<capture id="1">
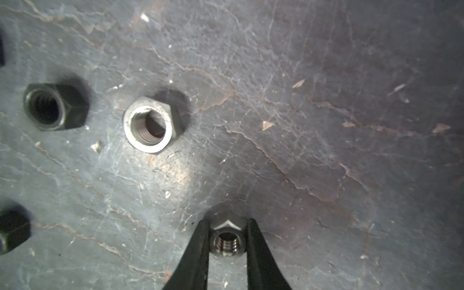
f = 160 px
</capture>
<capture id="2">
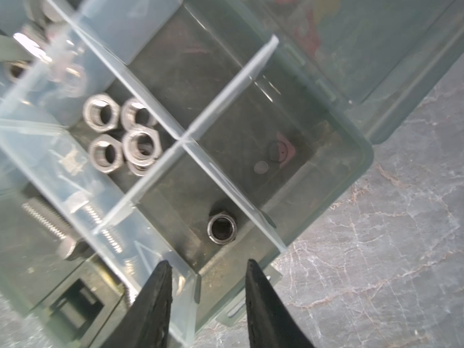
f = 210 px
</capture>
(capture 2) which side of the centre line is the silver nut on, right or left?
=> left
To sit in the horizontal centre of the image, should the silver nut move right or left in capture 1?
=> right
